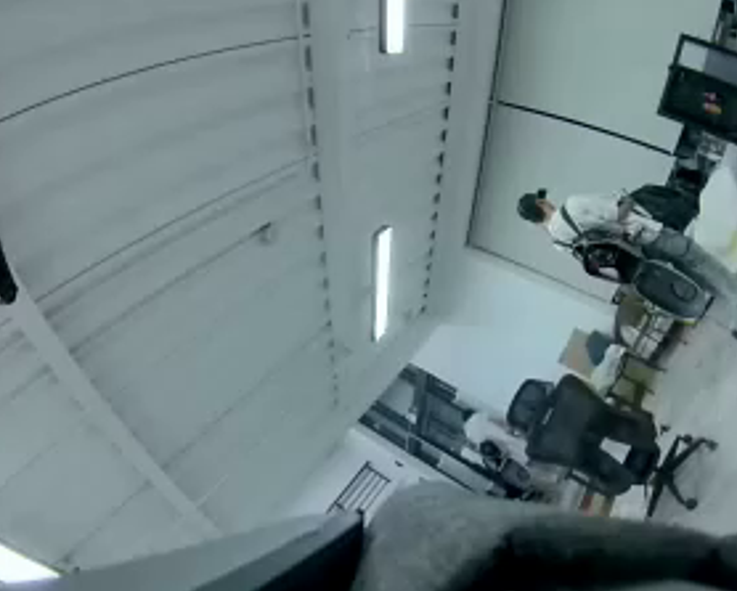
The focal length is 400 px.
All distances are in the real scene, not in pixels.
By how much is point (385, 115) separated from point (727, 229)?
2.602 metres

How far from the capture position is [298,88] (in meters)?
2.185

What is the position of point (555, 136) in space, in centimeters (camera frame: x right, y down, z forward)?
(172.4, -150.7, 340.3)

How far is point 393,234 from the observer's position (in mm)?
3816

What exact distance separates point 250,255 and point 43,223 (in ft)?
3.943

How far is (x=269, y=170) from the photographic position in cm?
228.3

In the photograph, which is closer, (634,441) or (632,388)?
(634,441)

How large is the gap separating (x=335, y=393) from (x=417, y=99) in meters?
2.925

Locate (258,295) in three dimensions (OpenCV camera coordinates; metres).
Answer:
(-0.728, -0.003, 2.612)

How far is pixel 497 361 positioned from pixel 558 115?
3207 millimetres

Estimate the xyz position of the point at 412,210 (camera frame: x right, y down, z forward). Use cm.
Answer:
(42.8, -84.6, 392.3)

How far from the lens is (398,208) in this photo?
12.132 ft

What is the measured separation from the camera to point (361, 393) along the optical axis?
4463 mm

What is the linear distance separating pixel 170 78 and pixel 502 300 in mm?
4081

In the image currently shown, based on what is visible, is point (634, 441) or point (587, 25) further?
point (587, 25)

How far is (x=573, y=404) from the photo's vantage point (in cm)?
196.1

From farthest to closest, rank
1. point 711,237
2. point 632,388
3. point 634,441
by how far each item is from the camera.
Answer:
point 632,388, point 711,237, point 634,441

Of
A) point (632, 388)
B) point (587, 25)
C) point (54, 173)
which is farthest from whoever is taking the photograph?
point (632, 388)

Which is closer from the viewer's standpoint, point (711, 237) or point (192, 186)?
point (192, 186)

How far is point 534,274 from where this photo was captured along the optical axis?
4262 millimetres

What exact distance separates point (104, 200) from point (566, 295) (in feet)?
13.674

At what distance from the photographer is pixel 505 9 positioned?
3.064 m

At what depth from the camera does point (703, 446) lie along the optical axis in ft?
6.002
